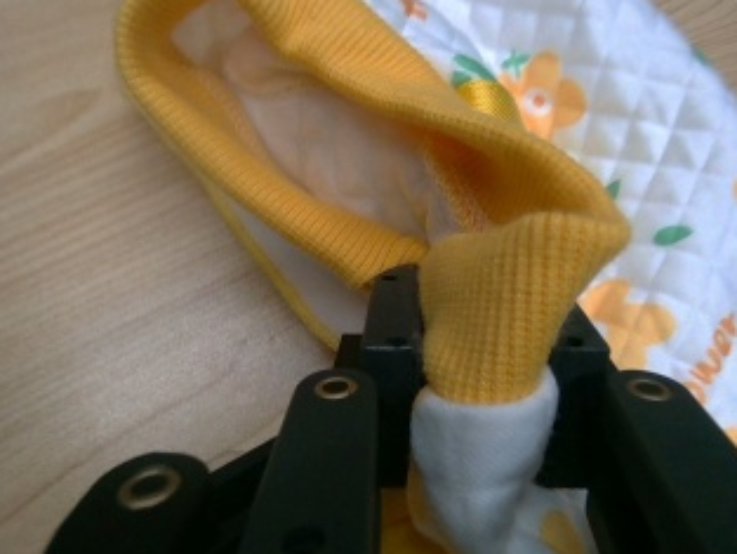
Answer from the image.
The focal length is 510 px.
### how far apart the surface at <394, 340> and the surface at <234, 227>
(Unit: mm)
74 mm

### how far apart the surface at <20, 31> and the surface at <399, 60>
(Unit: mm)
135 mm

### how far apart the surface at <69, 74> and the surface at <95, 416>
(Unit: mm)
104 mm

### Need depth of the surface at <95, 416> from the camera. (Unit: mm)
120 mm

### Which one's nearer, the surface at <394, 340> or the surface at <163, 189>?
The surface at <394, 340>

